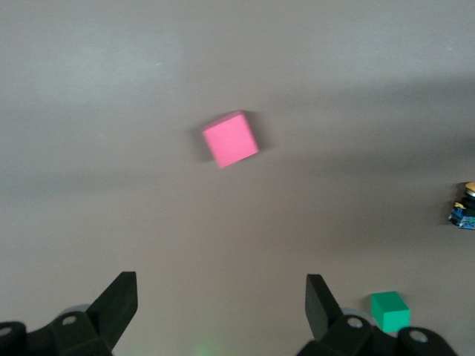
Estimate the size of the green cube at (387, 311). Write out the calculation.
Physical size ~ 6.8 cm
Opposite edges: (372, 313), (409, 309)
Size in pixels = sqrt((409 - 372)**2 + (313 - 309)**2) = 37 px
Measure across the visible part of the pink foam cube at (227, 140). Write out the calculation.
Physical size ~ 6.0 cm
Opposite edges: (210, 148), (249, 130)
Size in pixels = sqrt((249 - 210)**2 + (148 - 130)**2) = 43 px
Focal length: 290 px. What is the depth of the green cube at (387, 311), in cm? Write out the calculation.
Distance from the camera = focal length * physical size / size in pixels = 290 * 6.8 / 37 = 53.3 cm
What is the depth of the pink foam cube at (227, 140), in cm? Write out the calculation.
Distance from the camera = focal length * physical size / size in pixels = 290 * 6.0 / 43 = 40.5 cm
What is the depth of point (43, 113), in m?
0.444
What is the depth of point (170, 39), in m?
0.411
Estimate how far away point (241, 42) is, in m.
0.414
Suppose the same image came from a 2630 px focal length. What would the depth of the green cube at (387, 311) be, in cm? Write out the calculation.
Distance from the camera = focal length * physical size / size in pixels = 2630 * 6.8 / 37 = 483.4 cm
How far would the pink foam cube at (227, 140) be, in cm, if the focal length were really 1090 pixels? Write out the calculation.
Distance from the camera = focal length * physical size / size in pixels = 1090 * 6.0 / 43 = 152.1 cm
